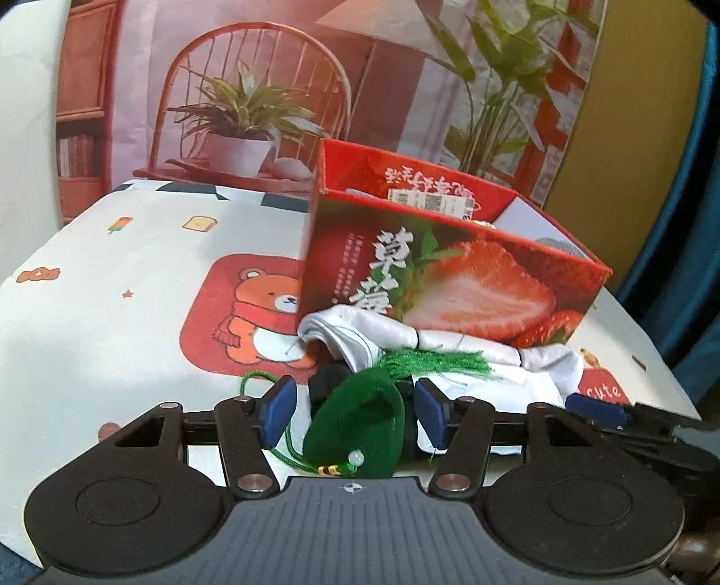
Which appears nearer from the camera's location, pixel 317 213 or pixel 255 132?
pixel 317 213

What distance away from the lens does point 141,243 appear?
0.34m

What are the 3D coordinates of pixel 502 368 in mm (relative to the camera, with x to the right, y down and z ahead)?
(136, 60, 285)

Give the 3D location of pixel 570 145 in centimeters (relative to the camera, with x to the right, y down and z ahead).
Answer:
(52.4, -38.2, 62.3)

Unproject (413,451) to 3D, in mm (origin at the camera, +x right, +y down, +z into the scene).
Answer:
(39, 99, 207)

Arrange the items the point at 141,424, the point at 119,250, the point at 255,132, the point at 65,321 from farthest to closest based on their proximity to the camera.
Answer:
the point at 255,132, the point at 119,250, the point at 65,321, the point at 141,424

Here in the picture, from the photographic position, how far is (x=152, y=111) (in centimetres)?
54.3

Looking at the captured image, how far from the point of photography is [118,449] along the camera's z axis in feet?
0.20

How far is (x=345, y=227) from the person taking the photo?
0.24m

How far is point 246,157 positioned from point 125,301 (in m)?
0.48

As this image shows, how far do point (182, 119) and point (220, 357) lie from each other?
0.60m

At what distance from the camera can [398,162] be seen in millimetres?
421

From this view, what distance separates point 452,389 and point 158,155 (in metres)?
0.74

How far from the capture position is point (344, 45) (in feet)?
1.67

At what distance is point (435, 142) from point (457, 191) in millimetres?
267

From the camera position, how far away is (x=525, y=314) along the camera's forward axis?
0.30 meters

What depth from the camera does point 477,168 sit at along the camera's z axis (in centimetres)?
67.5

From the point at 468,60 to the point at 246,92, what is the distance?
45.6 cm

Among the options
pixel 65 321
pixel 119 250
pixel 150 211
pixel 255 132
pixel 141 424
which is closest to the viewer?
pixel 141 424

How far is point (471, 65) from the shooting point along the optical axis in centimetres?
53.5

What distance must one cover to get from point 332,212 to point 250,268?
0.17m

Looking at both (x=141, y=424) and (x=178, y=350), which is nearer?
(x=141, y=424)

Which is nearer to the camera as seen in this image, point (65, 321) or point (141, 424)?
point (141, 424)
